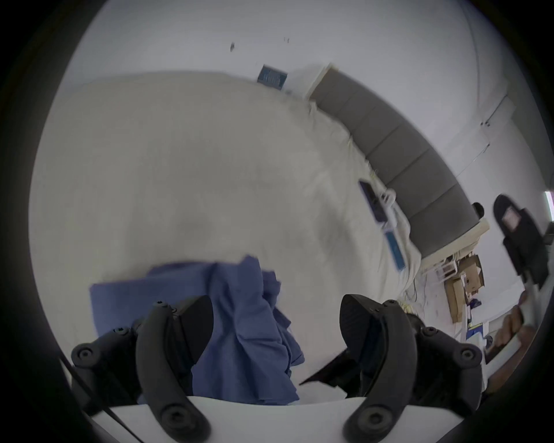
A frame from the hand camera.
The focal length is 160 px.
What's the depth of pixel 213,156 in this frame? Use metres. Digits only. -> 0.280
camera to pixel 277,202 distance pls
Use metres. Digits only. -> 0.302
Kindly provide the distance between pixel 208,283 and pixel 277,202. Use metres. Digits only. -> 0.185
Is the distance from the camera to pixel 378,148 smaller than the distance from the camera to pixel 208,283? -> No.
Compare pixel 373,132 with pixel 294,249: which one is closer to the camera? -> pixel 294,249
